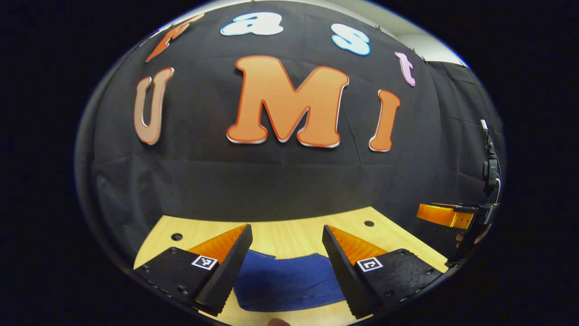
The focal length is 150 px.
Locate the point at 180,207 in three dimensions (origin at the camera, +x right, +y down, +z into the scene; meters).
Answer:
(-0.473, 0.197, 0.469)

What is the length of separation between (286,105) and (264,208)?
1.493 feet

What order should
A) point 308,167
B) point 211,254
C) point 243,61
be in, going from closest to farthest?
1. point 211,254
2. point 243,61
3. point 308,167

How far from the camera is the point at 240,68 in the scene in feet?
1.082

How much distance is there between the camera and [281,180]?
1.728 ft

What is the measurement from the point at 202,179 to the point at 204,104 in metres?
0.297

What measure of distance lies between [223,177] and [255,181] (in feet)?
0.399

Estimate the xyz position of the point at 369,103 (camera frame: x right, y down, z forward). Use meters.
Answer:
(0.319, -0.292, 0.469)

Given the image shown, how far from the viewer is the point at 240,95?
15.04 inches

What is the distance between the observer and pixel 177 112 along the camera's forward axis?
33.8 centimetres

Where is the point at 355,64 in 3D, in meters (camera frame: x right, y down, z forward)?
(0.255, -0.459, 0.389)

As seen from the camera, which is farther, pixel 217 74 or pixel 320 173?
pixel 320 173

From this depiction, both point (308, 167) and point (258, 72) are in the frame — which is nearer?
point (258, 72)

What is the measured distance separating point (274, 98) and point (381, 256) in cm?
46.6

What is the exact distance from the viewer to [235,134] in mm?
409

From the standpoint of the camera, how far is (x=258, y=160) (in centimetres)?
48.4

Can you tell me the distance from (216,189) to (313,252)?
43.7 centimetres

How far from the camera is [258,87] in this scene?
1.223 ft

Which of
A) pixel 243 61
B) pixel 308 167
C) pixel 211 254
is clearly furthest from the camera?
pixel 308 167

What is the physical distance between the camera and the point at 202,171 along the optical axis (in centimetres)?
44.9

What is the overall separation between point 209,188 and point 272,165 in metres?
0.262

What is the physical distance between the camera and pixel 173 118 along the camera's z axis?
34.0 cm

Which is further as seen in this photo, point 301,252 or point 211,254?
point 301,252
